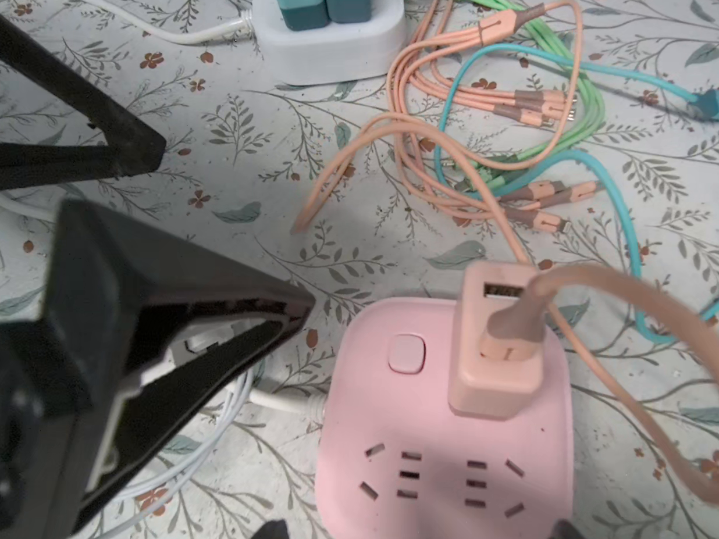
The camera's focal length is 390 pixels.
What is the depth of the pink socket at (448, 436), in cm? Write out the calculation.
Physical span ≈ 9.8 cm
Edge pixels: (323, 421), (573, 452)
Apparent span = √((573 - 323)² + (452 - 421)²) = 252 px
Depth = focal length · physical span / apparent span = 390 · 9.8 / 252 = 15.2 cm
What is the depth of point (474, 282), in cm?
12.4
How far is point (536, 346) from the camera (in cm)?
11.2
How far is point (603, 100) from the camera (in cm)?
25.3
